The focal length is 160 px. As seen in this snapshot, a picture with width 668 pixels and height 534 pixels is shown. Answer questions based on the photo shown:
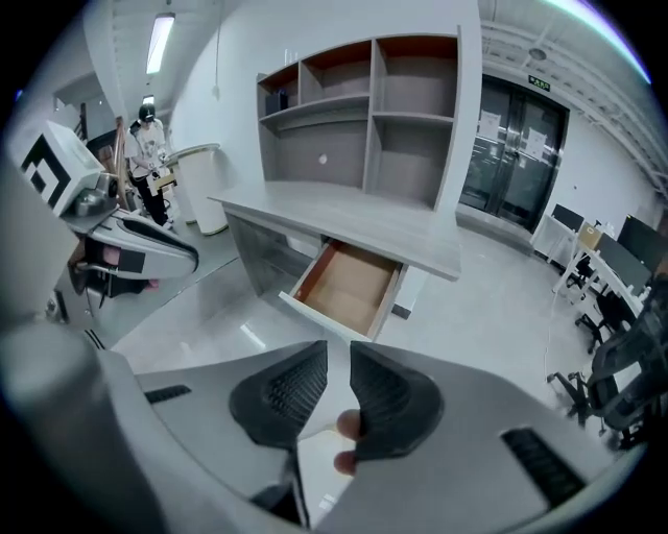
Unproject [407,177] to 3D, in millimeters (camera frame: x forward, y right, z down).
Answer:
(528, 268, -337)

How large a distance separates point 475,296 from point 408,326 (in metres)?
0.74

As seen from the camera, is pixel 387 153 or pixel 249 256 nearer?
pixel 387 153

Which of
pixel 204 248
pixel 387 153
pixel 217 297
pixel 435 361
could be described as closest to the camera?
pixel 435 361

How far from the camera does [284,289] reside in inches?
43.73

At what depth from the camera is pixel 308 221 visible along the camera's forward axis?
32.8 cm

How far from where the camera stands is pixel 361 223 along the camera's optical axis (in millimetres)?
326

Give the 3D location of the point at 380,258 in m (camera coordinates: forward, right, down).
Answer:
(0.403, 0.113, -0.020)

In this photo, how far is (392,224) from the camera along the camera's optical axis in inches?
13.01

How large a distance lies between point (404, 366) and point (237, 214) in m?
0.73

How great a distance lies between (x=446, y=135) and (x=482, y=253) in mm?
1960

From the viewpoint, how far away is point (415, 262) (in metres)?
0.23

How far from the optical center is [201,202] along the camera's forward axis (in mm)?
1043

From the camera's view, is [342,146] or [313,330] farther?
[313,330]

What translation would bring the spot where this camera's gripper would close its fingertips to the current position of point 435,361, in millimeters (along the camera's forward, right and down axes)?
(-43, 56, -6)

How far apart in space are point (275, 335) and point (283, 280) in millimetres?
457

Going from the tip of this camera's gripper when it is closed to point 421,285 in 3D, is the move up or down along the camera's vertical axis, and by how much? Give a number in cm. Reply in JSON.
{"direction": "down", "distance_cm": 4.9}

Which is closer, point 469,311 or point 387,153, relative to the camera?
point 387,153

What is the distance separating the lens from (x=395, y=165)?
1.732 feet

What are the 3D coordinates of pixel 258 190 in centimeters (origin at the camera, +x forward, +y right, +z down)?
(60.5, -34.3, -32.9)

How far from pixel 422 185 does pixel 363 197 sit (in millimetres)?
239

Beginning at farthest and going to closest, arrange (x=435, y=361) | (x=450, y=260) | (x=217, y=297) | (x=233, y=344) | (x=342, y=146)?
(x=217, y=297) > (x=233, y=344) > (x=342, y=146) > (x=450, y=260) > (x=435, y=361)

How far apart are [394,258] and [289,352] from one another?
8.29 inches

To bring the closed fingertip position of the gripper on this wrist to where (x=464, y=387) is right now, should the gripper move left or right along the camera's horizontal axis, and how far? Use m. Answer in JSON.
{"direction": "right", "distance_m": 0.055}

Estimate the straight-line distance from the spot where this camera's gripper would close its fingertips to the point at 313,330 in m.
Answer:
0.85

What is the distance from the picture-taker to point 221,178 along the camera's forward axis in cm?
135.6

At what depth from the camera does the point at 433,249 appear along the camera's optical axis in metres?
0.26
